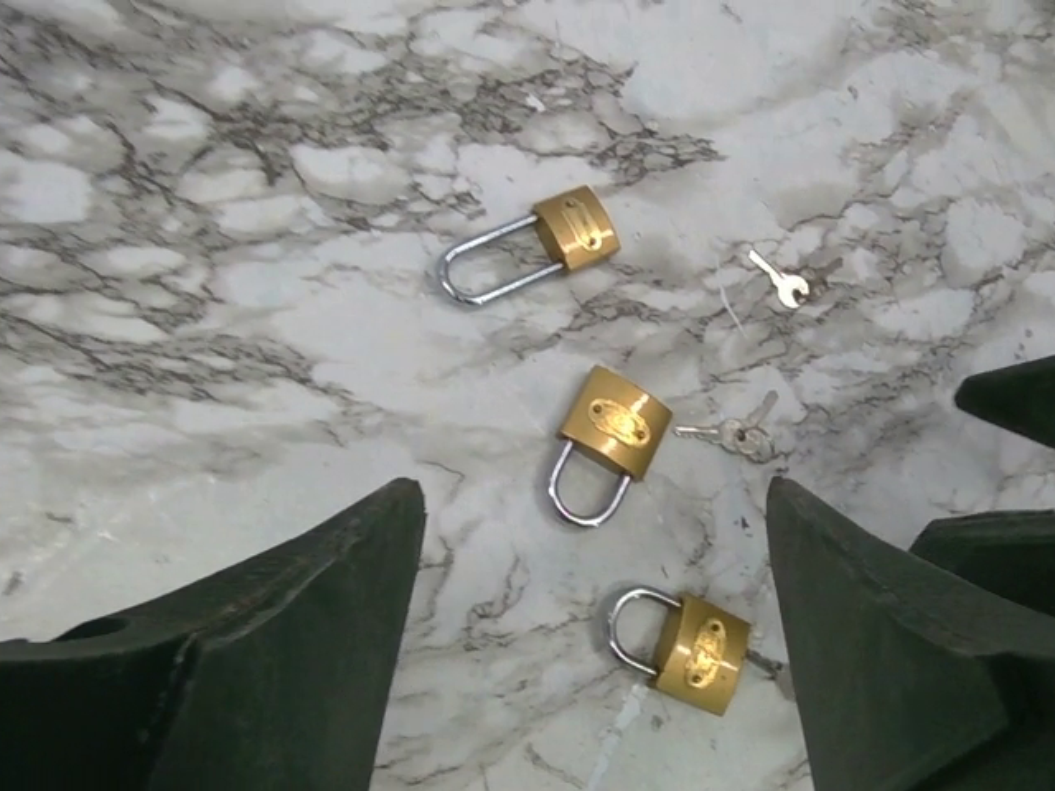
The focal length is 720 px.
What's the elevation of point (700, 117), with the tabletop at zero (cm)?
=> 0.0 cm
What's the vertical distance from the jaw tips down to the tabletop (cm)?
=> 11.5 cm
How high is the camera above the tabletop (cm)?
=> 25.4 cm
